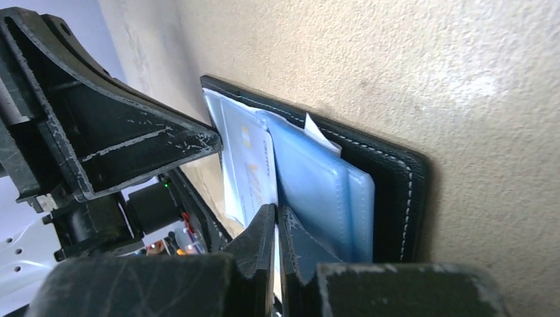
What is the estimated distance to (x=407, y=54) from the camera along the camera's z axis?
0.072 metres

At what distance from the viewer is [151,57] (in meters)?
0.309

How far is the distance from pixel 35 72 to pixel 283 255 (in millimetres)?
154

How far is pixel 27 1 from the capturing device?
46.7 cm

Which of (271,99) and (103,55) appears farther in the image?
(103,55)

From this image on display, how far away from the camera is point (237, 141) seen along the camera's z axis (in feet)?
0.553

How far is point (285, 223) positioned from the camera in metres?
0.112

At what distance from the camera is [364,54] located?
0.273 ft

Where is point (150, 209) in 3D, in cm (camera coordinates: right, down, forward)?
(-17.1, 6.8, 40.5)

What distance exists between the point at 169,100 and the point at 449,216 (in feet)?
0.953

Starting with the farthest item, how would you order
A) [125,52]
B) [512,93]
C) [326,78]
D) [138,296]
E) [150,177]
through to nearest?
1. [125,52]
2. [150,177]
3. [326,78]
4. [512,93]
5. [138,296]

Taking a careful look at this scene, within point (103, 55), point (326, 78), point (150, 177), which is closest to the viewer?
point (326, 78)

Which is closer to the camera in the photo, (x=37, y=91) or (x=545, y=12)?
(x=545, y=12)

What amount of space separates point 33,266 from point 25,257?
0.044ft

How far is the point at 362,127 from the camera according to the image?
9.4 cm

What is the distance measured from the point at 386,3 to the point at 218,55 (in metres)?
0.112

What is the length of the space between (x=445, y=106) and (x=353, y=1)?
0.036 meters

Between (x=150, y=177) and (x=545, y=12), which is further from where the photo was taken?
(x=150, y=177)

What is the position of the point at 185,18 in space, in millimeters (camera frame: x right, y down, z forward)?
(-57, -85, 185)

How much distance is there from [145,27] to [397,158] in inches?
11.01

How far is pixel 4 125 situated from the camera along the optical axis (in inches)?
5.64

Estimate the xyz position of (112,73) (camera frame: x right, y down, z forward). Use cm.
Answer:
(-31.1, -15.7, 56.9)

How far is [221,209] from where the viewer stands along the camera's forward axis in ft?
0.990
